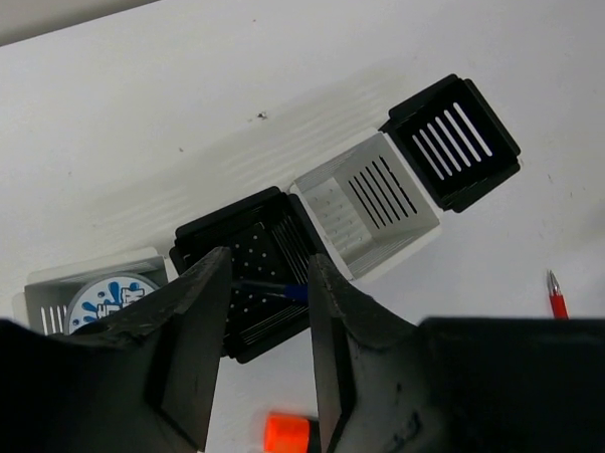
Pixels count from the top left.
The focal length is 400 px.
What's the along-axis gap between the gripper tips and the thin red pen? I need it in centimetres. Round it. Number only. 10
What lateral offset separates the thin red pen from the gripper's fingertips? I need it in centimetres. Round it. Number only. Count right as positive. 27
